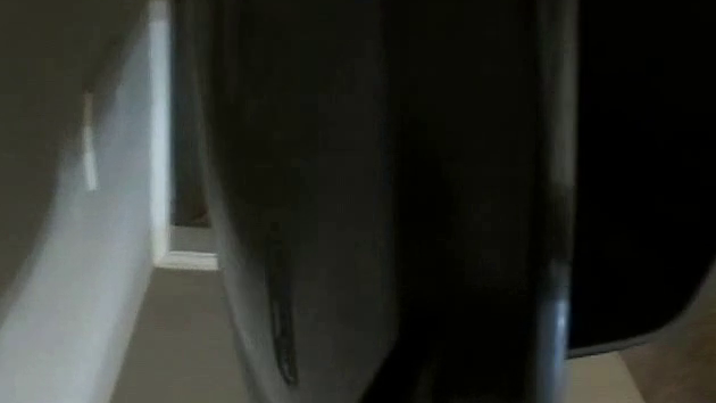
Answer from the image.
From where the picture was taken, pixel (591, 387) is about 87.5 cm away.
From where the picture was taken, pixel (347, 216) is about 15.7 cm away.
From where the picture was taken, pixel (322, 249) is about 16.4 cm away.
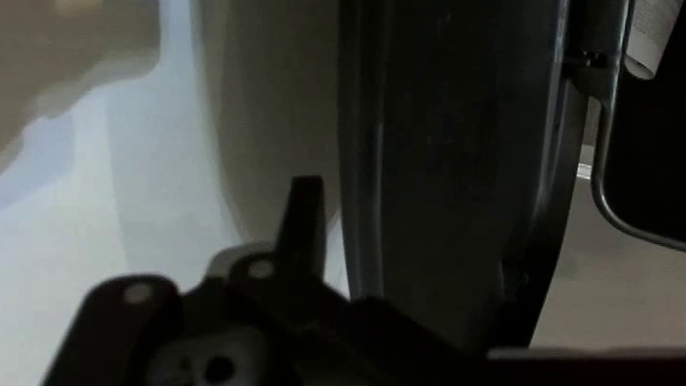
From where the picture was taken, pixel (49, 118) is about 17.8 cm away.
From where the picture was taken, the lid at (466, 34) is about 33.2 cm away.
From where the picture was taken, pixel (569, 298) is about 76.3 cm away.
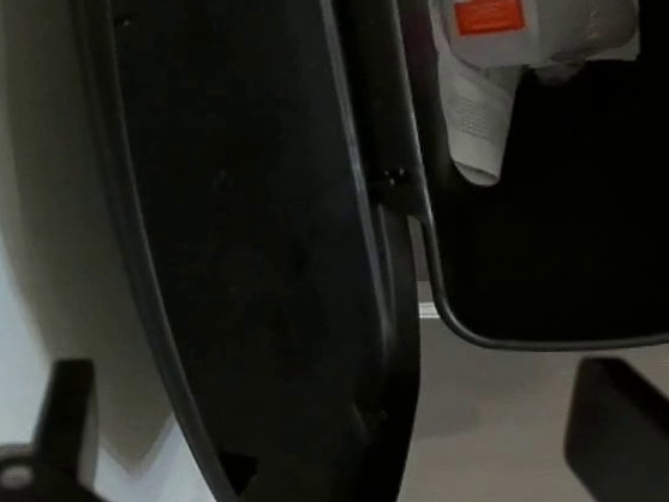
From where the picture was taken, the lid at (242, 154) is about 44.4 cm away.
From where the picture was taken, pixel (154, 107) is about 36.5 cm away.
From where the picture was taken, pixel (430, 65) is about 74.5 cm away.
